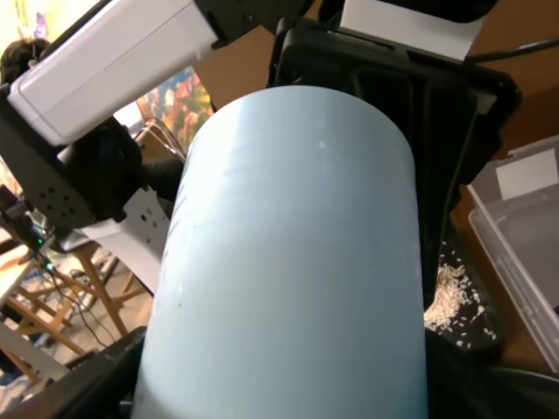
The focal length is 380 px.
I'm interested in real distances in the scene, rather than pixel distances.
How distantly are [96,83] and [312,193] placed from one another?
9.81 inches

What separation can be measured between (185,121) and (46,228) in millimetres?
1364

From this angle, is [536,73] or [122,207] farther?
[536,73]

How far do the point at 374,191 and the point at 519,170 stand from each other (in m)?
0.59

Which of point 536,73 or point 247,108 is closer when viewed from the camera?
point 247,108

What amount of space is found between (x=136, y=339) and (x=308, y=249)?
45mm

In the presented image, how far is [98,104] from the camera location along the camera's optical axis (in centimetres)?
28.2

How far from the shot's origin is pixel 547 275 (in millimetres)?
496

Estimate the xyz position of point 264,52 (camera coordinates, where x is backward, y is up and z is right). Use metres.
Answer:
(-0.794, 0.330, -0.031)

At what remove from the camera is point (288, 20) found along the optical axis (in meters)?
0.15

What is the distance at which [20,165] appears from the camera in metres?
0.32

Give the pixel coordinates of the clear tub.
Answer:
[531,249]

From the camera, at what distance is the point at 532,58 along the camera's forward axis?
0.79m

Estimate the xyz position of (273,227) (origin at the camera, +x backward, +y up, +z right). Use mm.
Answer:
(-77, -4, -1)

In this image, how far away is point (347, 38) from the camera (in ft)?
0.46

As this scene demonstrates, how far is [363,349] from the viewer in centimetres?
6.9

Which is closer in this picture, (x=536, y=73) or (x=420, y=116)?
(x=420, y=116)

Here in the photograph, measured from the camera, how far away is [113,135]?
0.37 metres
